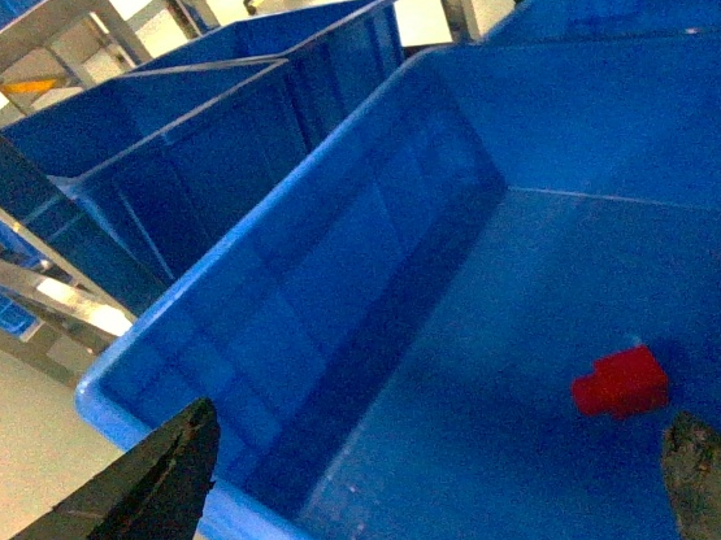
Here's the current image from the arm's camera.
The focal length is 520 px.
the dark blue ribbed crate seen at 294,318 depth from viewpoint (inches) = 16.1
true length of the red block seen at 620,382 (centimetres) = 6.1
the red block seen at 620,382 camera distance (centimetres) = 34.7
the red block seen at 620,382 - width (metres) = 0.042
